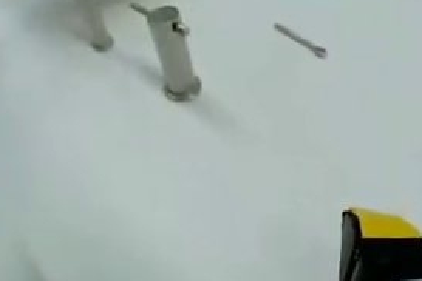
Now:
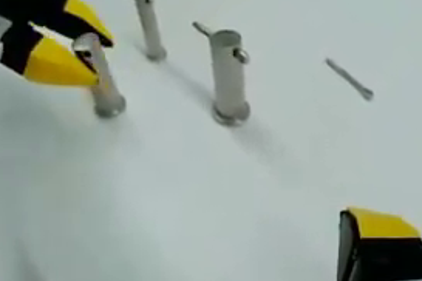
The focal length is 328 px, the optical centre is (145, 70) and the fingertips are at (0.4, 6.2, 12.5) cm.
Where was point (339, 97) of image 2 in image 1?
[289, 59]
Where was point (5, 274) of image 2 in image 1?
out of view
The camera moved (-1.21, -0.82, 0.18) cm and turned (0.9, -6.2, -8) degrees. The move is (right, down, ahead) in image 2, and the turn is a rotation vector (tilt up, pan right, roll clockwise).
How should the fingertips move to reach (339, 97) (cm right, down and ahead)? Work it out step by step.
Same point in image 1: (289, 59)
Lens distortion: too large to triangulate
Depth by eye ~ 21.2 cm
Right of the camera ~ 14.3 cm
Down from the camera ~ 2.0 cm
Offset = (right, down, depth) - fingertips = (14.3, 2.0, 21.2) - (0.4, 6.2, 12.5) = (13.9, -4.2, 8.7) cm
Would the fingertips close on that exact spot? no
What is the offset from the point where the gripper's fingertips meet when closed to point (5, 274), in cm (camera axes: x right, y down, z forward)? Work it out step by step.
Same point in image 1: out of view, so can't triangulate
Depth by eye ~ 16.1 cm
Right of the camera ~ -8.7 cm
Down from the camera ~ 12.6 cm
Offset = (right, down, depth) - fingertips = (-8.7, 12.6, 16.1) - (0.4, 6.2, 12.5) = (-9.1, 6.4, 3.6) cm
Would the fingertips close on that exact spot? no
